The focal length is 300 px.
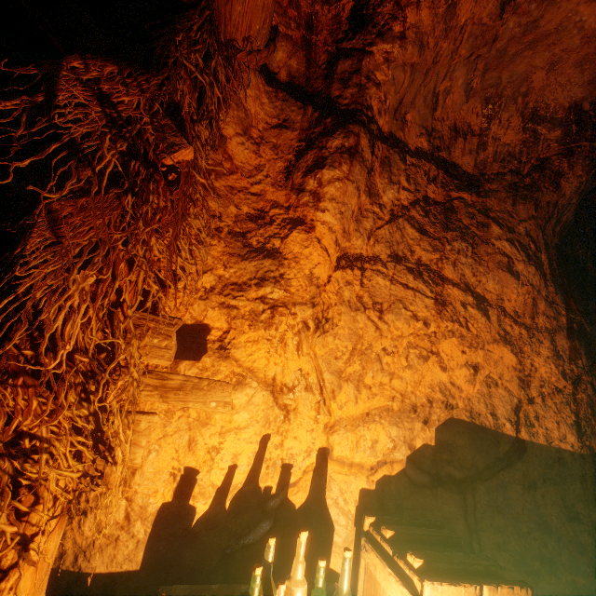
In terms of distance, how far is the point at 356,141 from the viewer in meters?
1.97

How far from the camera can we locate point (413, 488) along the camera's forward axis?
2299mm

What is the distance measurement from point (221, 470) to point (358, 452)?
1.03 m

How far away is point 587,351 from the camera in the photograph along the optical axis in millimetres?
2838

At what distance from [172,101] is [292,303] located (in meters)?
1.24

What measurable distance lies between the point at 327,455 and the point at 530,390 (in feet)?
6.12

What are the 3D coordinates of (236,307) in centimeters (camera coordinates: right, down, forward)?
(-41, 6, 195)

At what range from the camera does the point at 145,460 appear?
1.77 meters

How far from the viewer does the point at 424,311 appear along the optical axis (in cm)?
240

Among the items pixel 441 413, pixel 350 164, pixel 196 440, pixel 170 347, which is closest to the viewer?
pixel 170 347

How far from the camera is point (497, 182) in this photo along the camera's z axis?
2764 millimetres

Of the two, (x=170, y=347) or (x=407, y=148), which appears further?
(x=407, y=148)

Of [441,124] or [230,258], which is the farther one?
[441,124]

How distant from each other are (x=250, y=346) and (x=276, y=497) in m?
1.18

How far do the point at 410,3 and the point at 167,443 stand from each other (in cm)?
302

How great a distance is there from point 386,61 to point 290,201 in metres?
1.06

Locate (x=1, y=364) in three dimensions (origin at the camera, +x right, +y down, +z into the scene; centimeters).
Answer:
(-102, 23, 103)

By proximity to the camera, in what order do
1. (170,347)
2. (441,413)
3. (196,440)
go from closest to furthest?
(170,347), (196,440), (441,413)

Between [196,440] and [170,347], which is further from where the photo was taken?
[196,440]

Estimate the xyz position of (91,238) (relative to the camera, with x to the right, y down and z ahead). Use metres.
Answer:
(-0.87, -0.25, 1.26)

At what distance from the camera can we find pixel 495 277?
8.52ft

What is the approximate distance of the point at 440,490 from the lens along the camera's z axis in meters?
2.33

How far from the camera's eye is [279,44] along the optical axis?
1.97m
